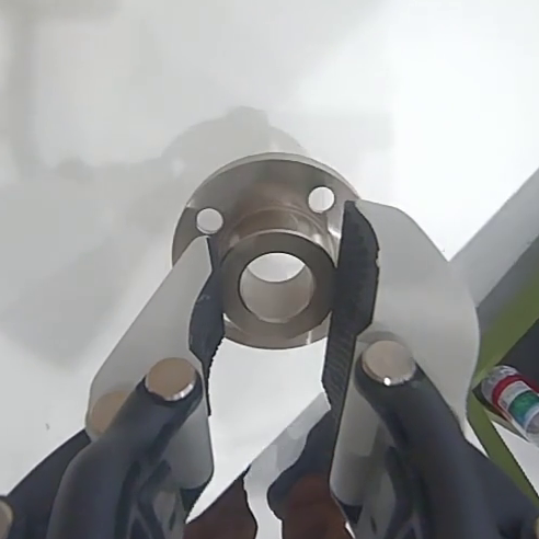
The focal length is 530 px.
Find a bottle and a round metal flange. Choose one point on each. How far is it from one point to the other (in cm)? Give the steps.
Bottle: pixel (506, 391), depth: about 74.5 cm
Round metal flange: pixel (273, 210), depth: about 13.2 cm
Difference in the image plane: about 38.7 cm
Depth difference = 74.5 - 13.2 = 61.3 cm
Straight-line distance = sqrt(difference in the image plane^2 + depth difference^2) = sqrt(38.7^2 + 61.3^2) = 72.5 cm
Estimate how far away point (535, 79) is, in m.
0.164
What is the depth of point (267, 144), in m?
0.172
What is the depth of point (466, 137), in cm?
17.1
